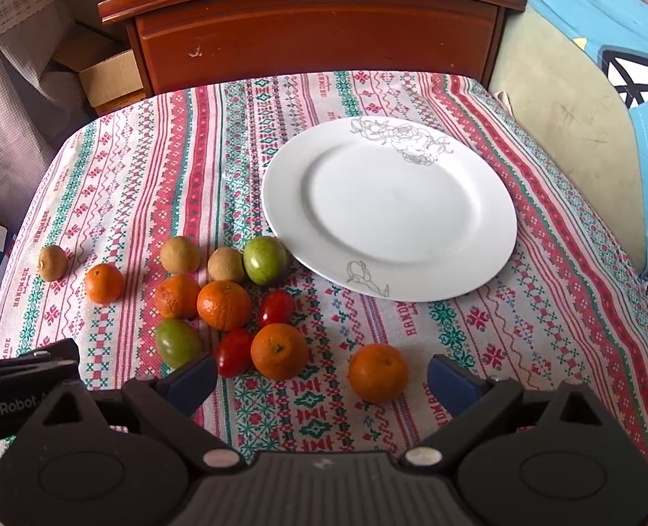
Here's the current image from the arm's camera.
distance camera to the spot at pixel (475, 139) (millimeters): 330
Euclidean distance the spot at pixel (248, 48) to the spot at pixel (461, 213) (millimeters): 290
the spot at pixel (147, 427) camera depth (millimeters): 65
depth at the spot at pixel (423, 160) (millimeters): 300
